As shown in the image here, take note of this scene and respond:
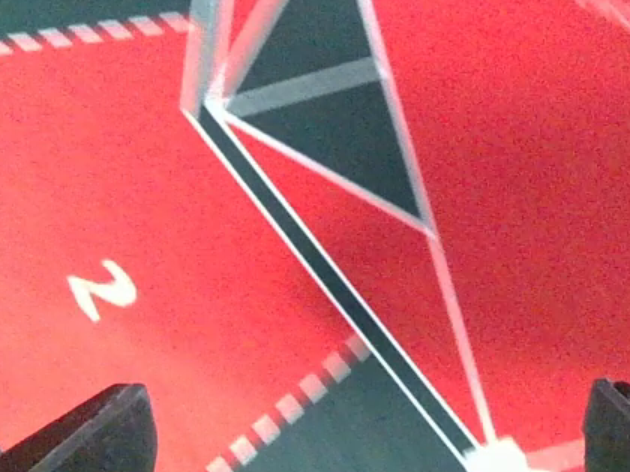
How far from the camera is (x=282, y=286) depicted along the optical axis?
0.465 feet

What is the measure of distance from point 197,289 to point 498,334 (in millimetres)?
73

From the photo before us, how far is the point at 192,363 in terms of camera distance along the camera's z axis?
0.476 ft

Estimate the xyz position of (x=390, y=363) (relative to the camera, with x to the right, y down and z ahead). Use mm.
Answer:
(18, 30, 140)

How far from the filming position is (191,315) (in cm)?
14.5

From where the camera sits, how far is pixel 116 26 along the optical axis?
0.472 feet

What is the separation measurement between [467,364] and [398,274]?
27mm

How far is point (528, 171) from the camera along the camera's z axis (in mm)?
134

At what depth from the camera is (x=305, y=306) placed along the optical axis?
0.464 feet

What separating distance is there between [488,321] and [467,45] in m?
0.07

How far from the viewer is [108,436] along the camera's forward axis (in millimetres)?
83

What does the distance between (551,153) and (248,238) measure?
0.245 ft

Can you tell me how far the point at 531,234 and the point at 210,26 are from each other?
0.09 metres

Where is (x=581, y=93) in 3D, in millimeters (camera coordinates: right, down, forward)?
(63, -33, 131)

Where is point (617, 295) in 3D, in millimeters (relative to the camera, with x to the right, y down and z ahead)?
(71, 14, 132)

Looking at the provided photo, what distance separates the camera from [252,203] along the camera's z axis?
0.465 ft

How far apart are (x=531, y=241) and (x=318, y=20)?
0.07 metres

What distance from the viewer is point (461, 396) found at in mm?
138
